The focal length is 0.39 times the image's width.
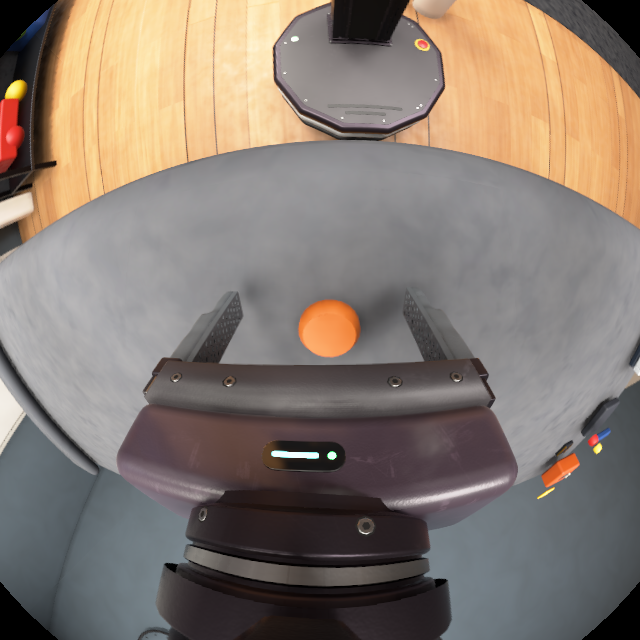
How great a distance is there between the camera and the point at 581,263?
0.149 meters

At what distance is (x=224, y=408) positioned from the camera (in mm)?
64

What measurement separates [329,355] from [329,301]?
0.044 meters

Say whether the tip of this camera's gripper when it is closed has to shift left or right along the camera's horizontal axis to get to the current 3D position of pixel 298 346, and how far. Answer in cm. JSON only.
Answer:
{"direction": "left", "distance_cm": 1.9}

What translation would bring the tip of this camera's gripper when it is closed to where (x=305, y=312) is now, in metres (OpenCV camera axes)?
(-0.012, 0.007, 0.022)

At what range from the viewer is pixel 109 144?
0.685m

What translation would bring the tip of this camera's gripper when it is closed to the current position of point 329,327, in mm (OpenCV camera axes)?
(6, 18, 18)

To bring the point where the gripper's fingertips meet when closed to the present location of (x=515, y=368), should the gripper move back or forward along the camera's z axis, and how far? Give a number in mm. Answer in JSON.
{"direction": "forward", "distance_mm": 58}

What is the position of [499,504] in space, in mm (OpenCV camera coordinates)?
(1531, 1574, 1309)

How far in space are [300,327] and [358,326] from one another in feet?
0.143

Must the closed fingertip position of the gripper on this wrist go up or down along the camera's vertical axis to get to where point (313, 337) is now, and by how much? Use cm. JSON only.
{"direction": "down", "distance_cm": 2.5}

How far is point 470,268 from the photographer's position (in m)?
0.166

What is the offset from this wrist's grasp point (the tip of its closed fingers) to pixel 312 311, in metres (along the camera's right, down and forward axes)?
(-0.006, 0.006, 0.016)

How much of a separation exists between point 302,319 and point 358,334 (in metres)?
0.044

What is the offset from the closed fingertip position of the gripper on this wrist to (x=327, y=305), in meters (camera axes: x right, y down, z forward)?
(0.004, 0.002, 0.015)

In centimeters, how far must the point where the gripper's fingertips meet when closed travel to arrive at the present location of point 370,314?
4.8

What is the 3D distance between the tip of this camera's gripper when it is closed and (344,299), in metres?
0.028

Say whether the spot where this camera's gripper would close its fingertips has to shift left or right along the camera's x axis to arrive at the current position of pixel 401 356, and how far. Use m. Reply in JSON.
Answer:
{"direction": "right", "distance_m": 0.072}

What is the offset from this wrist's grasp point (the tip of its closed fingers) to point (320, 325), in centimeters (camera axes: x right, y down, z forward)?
(-0.1, 1.6, 1.7)

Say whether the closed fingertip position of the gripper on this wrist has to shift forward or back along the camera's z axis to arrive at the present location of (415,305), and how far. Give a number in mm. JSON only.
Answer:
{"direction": "back", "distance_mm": 26}
